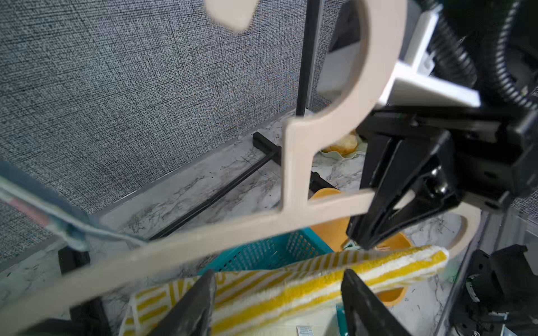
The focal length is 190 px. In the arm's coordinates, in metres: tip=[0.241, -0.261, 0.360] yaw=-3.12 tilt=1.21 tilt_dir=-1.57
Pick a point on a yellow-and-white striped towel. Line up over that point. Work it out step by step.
Yellow-and-white striped towel: at (290, 292)
Where the gripper would land: (272, 304)
Error right in the image ≈ 0.014 m
Error up in the image ≈ 0.008 m
Image right, in the arm's axes = (cos(yaw), sin(yaw)) = (cos(-3.12), sin(-3.12)) = (-1.000, -0.022)
Image up, in the arm's axes = (-sin(yaw), cos(yaw)) = (0.022, -1.000)
Move = error right × image right + error up × image up = 0.014 × (-1.000, -0.022) + 0.008 × (0.022, -1.000) = (-0.014, -0.008) m
Goal = tip + move = (0.241, -0.261) + (-0.014, -0.008) = (0.227, -0.269) m
Length of the move = √((-0.014)² + (-0.008)²) = 0.016 m
Lined up to begin with (within 0.02 m)? 0.016 < 0.02, so yes
